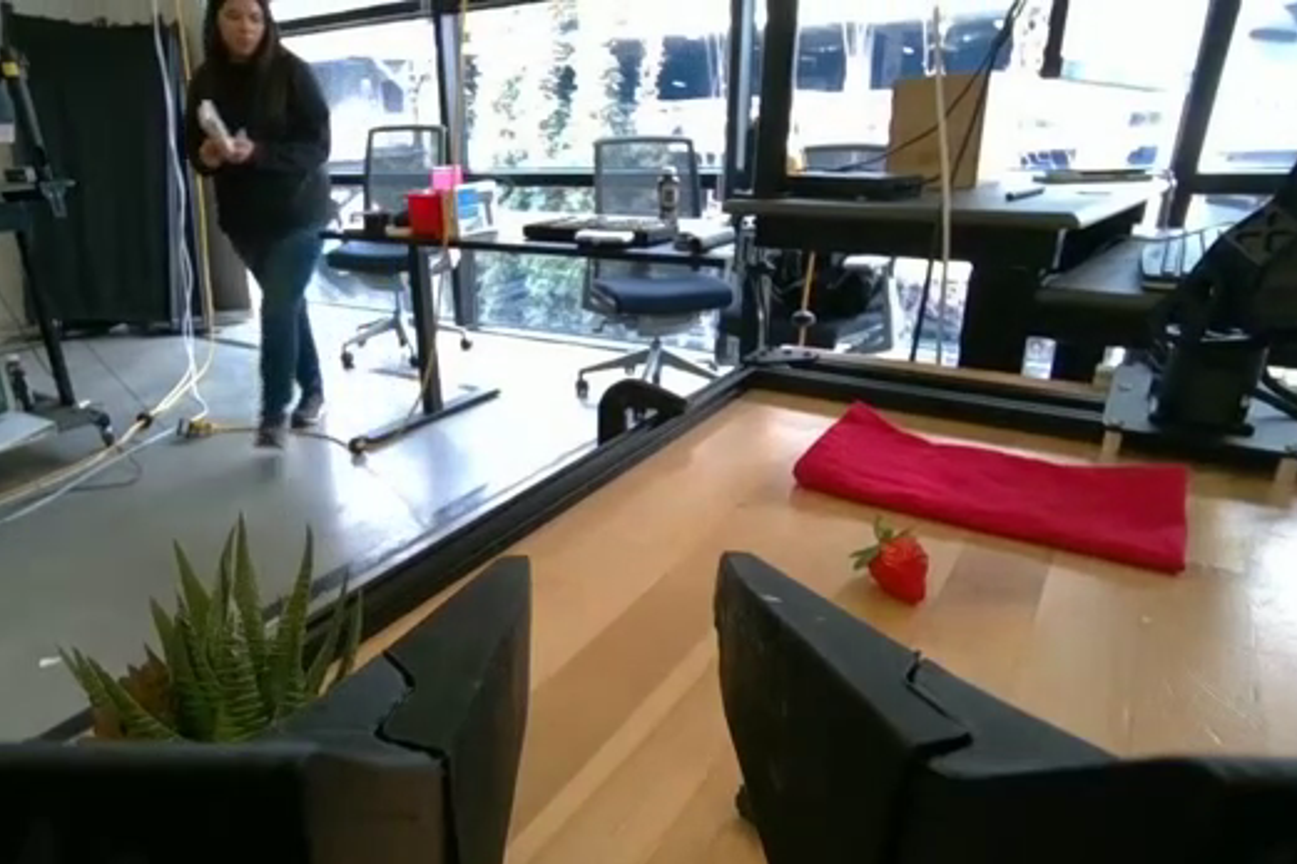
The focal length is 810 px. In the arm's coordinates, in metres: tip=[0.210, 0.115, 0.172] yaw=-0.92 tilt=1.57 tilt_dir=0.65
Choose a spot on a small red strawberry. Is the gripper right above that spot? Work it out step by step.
Small red strawberry: pixel (892, 558)
Going straight down, the gripper lands: below the picture
Offset right in the picture ≈ 0.179 m
Offset up in the picture ≈ 0.315 m
Picture right, in the arm's axes = (cos(yaw), sin(yaw)) = (cos(-0.92), sin(-0.92)) = (0.606, -0.796)
Picture up, in the arm's axes = (-sin(yaw), cos(yaw)) = (0.796, 0.606)
Move = offset right * picture right + offset up * picture up = 0.179 * (0.606, -0.796) + 0.315 * (0.796, 0.606) = (0.359, 0.048) m
Target = tip + move = (0.210, 0.115) + (0.359, 0.048) = (0.569, 0.163) m
Length of the move = sqrt(0.359^2 + 0.048^2) = 0.362 m
Lined up (within 0.02 m)? 0.362 >= 0.02, so no
